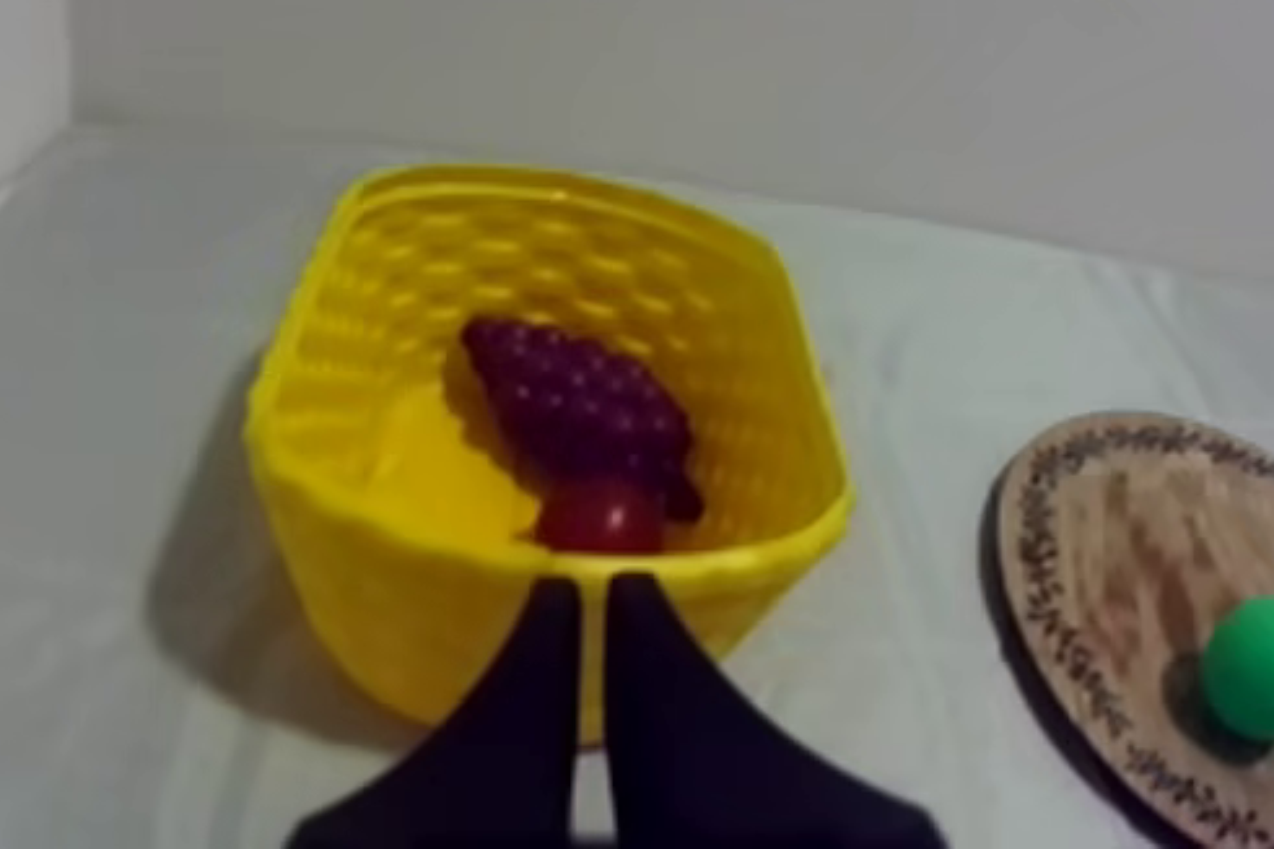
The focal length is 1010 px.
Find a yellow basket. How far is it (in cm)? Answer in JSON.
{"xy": [361, 341], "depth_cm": 43.3}
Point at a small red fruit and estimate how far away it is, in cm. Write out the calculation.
Pixel: (598, 517)
Edges: (538, 516), (662, 516)
Apparent span = 662 - 538 = 124 px
Real span: about 4.8 cm
Depth = focal length * real span / apparent span = 1010 * 4.8 / 124 = 39.1 cm
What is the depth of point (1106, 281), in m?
0.724
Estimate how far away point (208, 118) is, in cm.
71.0
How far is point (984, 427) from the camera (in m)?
0.540
